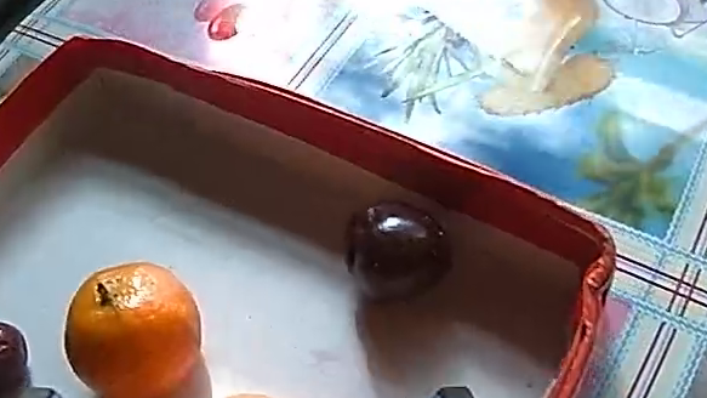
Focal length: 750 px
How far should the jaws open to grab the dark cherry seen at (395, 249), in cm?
2.5
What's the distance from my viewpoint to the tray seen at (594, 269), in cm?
15.2
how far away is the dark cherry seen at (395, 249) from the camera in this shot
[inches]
7.0
